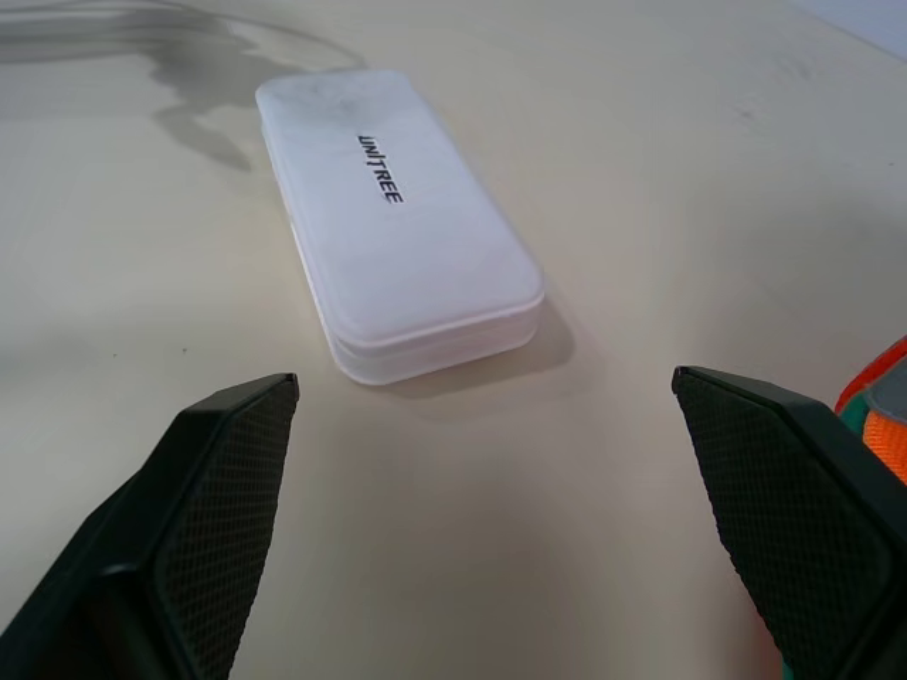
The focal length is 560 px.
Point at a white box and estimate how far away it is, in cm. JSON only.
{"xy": [420, 223], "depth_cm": 20.2}
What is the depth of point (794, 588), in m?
0.068
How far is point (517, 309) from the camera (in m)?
0.181
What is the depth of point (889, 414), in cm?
10.7
